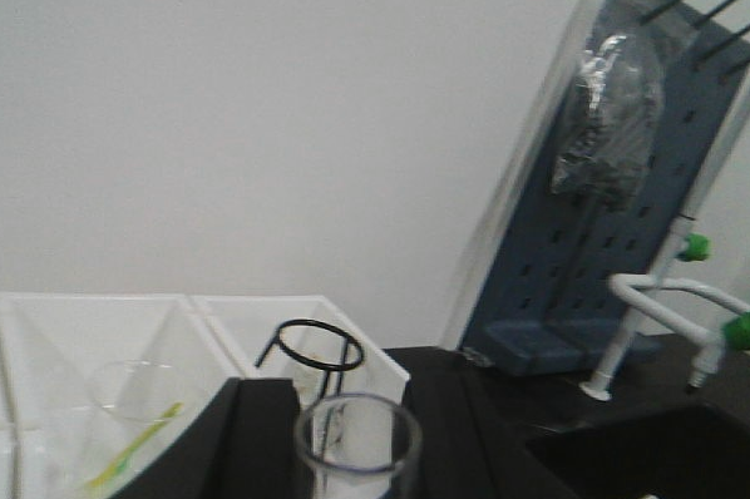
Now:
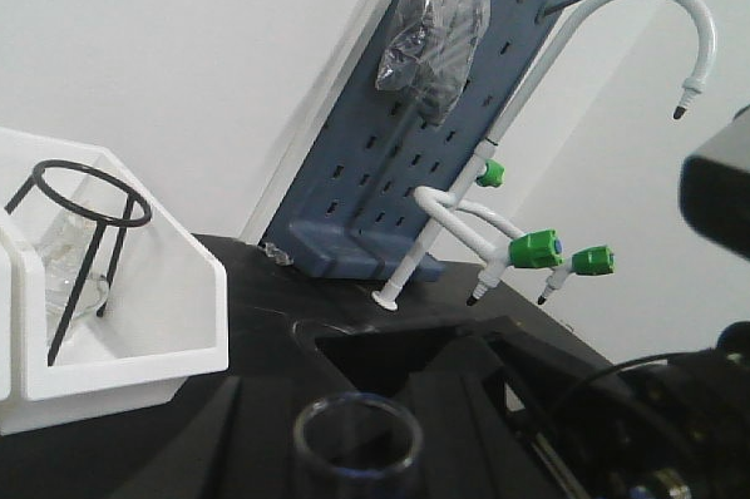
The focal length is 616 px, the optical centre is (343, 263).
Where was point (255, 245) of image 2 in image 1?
[454, 350]
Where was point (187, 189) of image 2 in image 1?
[389, 309]
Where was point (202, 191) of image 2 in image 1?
[402, 308]
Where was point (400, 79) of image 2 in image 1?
[576, 181]
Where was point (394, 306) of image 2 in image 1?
[607, 396]
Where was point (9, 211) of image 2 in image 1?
[257, 366]
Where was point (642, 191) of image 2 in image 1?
out of view
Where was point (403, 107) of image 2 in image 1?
[584, 199]
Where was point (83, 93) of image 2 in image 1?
[299, 250]
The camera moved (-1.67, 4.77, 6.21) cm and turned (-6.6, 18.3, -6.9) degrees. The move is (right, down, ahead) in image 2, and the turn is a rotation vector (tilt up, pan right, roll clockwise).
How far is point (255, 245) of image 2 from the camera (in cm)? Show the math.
Match in image 1: (454, 350)
Lens distortion: small
Corrected for the turn = (454, 350) rotated by (6.6, -18.3, 6.9) degrees = (249, 278)
Shift in y = 278 - 245 = 33 px
Pixels from centre = 278 - 263 = 15 px
Depth = (focal length * move down - pixels from centre * move ahead) / shift = (616 * 4.77 - 15 * 6.21) / 33 = (2938.32 - 93.15) / 33 = 2845.17 / 33 = 86.2 cm
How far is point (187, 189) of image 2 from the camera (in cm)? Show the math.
Match in image 1: (389, 309)
Lens distortion: small
Corrected for the turn = (389, 309) rotated by (6.6, -18.3, 6.9) degrees = (188, 231)
Shift in y = 231 - 189 = 42 px
Pixels from centre = 231 - 263 = -32 px
Depth = (focal length * move down - pixels from centre * move ahead) / shift = (616 * 4.77 - (-32) * 6.21) / 42 = (2938.32 - (-198.72)) / 42 = 3137.04 / 42 = 74.7 cm
